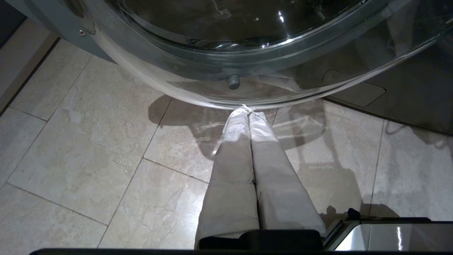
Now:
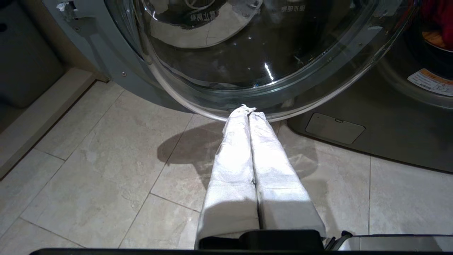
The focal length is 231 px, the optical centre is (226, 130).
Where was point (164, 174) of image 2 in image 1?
[157, 137]
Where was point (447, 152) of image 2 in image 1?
out of view
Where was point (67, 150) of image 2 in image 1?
[47, 109]
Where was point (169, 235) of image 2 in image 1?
[166, 202]
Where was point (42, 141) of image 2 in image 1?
[17, 98]
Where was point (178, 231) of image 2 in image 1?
[174, 197]
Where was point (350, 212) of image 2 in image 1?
[354, 180]
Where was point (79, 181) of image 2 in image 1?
[65, 144]
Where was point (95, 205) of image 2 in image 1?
[85, 170]
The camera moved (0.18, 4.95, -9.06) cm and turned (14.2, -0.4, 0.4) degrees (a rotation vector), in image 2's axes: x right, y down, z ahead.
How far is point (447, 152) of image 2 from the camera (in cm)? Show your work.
In image 1: out of view, so can't triangulate
Estimated depth ≈ 68.3 cm
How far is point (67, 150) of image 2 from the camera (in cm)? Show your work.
In image 1: (47, 109)
Lens distortion: small
With the camera's turn undone = (47, 109) rotated by (-14.2, 0.4, -0.4) degrees = (48, 168)
Parallax in x = 48 − 67 = -19 px
Pixels from centre = 48 − 226 = -178 px
Depth = (focal length × move right − pixels from centre × move ahead) / parallax = (231 × 0.18 − (-178) × (-9.06)) / (-19) = (41.58 − 1612.68) / (-19) = -1571.1 / (-19) = 82.7 cm
